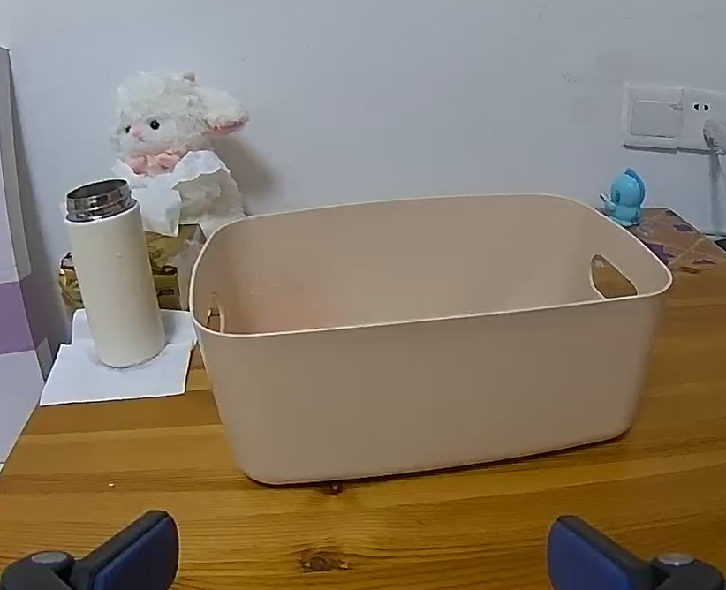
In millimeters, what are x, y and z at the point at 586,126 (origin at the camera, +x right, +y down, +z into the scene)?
(297, -230, 831)

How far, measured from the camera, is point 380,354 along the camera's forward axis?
0.348 m

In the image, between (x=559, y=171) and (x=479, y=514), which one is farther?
(x=559, y=171)

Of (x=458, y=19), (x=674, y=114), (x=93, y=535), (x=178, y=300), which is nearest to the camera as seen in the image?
(x=93, y=535)

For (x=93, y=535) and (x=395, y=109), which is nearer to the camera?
(x=93, y=535)

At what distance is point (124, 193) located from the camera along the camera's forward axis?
518 millimetres

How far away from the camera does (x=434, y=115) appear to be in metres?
0.813

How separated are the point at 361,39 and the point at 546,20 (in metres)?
0.236

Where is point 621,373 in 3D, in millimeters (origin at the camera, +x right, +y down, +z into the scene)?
(157, 45, 377)

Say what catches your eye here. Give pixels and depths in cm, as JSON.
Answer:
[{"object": "beige plastic bin", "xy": [436, 354], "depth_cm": 35.1}, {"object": "plush lamb", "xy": [175, 161], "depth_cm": 69.4}, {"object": "wooden table", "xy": [454, 549], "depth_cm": 35.2}, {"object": "white flask", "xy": [111, 274], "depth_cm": 51.5}]

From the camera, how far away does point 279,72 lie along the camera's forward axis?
776 mm

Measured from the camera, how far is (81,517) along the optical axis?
386 mm

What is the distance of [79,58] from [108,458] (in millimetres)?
539

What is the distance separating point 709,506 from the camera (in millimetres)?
361

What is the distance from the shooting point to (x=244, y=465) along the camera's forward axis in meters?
0.394

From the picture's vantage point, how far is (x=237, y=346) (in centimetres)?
34.3

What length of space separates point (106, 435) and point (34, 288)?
41.2 cm

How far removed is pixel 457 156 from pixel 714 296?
37.1cm
